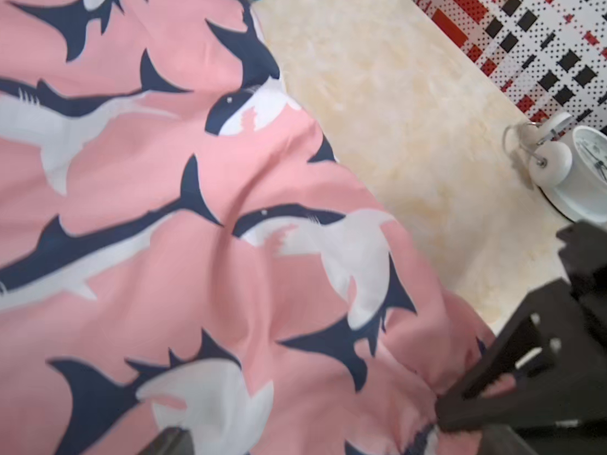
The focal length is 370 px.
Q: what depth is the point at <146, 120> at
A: 26.5 centimeters.
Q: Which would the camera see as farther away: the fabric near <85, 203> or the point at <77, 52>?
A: The point at <77, 52>.
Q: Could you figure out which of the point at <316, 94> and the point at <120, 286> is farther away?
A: The point at <316, 94>.
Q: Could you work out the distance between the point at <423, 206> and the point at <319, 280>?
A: 16.9 centimeters.
